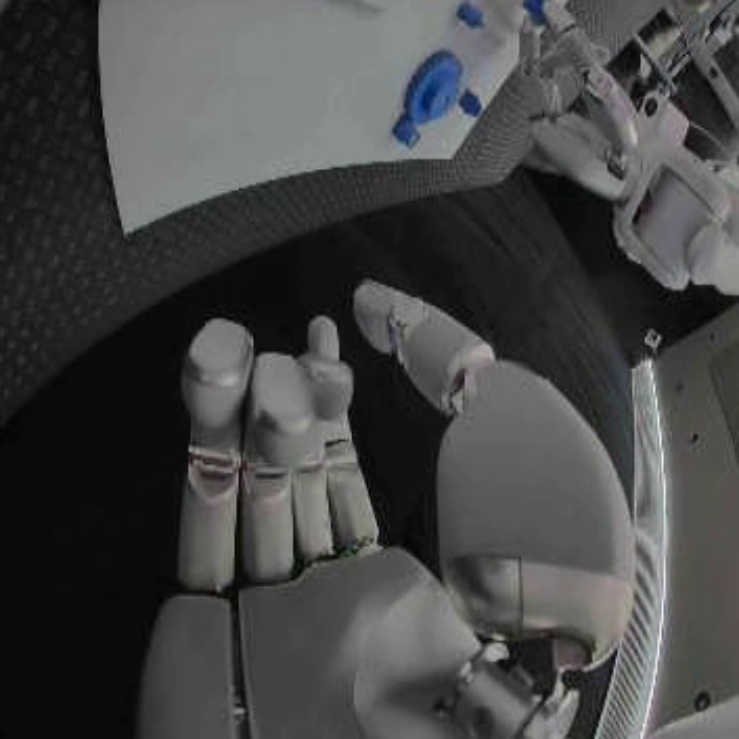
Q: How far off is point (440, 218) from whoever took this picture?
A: Close to 123.8 centimeters.
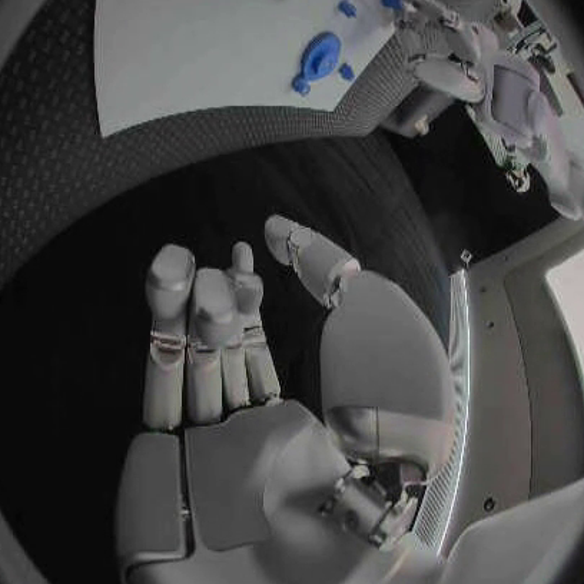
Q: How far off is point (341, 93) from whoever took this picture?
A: Close to 29.1 centimeters.
